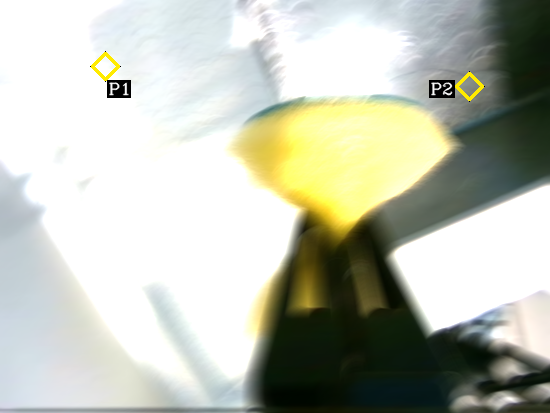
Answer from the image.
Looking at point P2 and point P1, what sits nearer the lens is point P1.
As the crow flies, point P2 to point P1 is 18.4 in.
